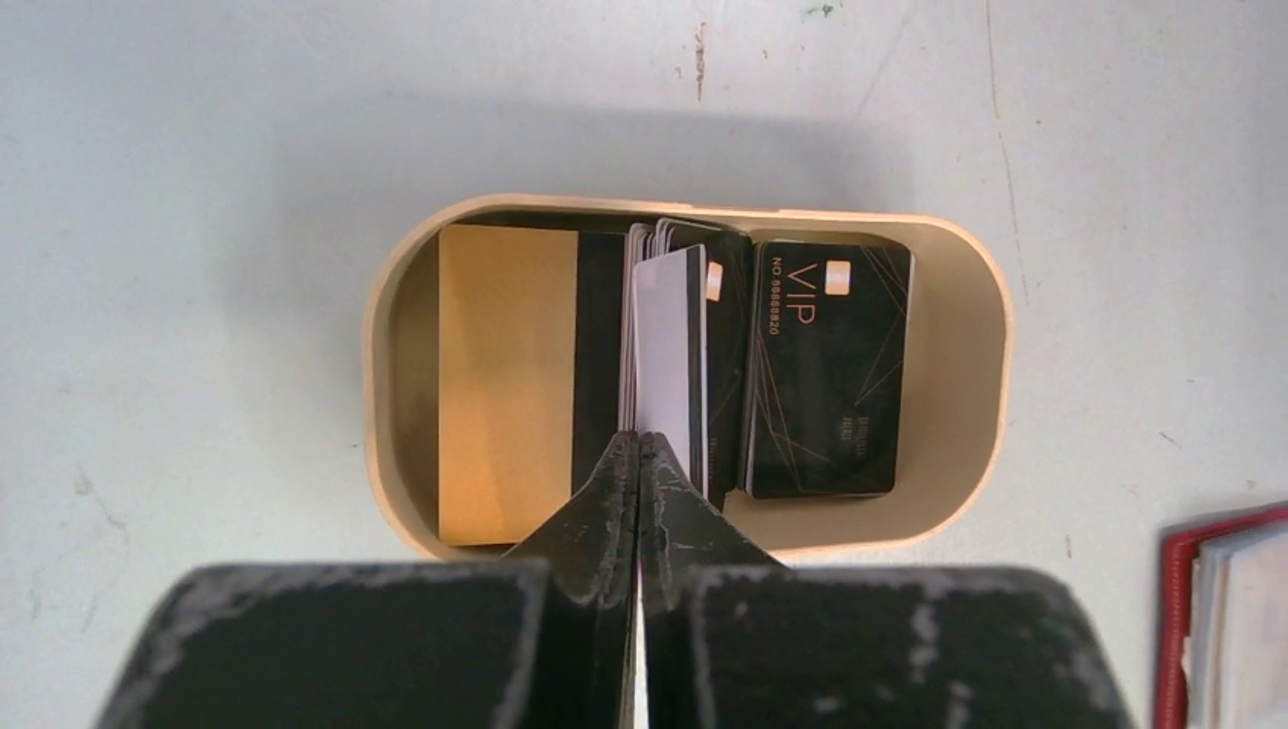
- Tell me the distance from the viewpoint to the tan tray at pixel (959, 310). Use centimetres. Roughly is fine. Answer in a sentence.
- The camera is separated from the tan tray at pixel (959, 310) by 21 cm.
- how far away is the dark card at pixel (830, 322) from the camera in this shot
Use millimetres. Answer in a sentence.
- The camera sees the dark card at pixel (830, 322) at a depth of 216 mm.
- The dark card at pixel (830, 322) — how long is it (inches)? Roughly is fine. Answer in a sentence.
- The true length of the dark card at pixel (830, 322), not its pixel size, is 3 in.
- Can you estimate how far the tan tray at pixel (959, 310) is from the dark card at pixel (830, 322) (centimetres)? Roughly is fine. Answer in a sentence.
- Taking depth into account, the dark card at pixel (830, 322) and the tan tray at pixel (959, 310) are 4 cm apart.
